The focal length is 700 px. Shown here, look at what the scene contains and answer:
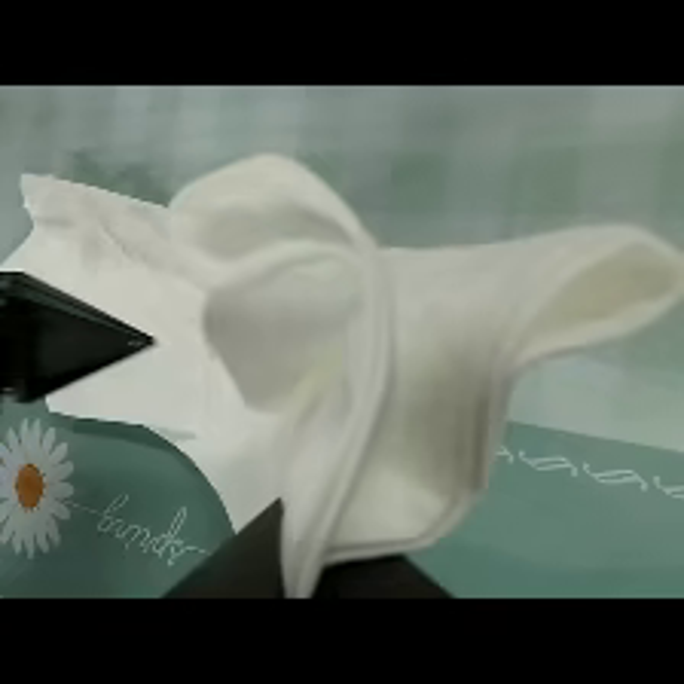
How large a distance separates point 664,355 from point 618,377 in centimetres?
2.4

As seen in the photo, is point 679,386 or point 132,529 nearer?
point 679,386

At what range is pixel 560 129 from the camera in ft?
1.30

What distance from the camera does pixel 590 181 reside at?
1.262ft

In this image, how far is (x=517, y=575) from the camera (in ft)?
1.30

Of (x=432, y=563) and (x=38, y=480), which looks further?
(x=38, y=480)

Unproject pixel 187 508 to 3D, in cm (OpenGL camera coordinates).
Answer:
(-8.2, -9.7, -52.7)

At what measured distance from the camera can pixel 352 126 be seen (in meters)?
0.47

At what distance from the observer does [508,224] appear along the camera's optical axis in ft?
1.34

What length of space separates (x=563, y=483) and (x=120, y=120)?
0.46 metres

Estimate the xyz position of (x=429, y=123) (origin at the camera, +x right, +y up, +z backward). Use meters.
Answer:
(0.083, 0.161, -0.440)

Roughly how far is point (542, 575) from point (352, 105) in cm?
32.1

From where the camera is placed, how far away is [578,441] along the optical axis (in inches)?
15.02

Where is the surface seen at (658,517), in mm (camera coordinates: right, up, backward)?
(185, -70, -360)

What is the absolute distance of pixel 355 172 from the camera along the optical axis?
1.523ft

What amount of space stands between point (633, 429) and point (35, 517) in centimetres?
49.6

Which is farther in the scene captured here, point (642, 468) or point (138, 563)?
point (138, 563)

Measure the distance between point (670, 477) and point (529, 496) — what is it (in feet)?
0.23

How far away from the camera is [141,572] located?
0.55 m

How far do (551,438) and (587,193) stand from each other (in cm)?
13.6

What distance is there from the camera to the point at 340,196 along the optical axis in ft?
1.54
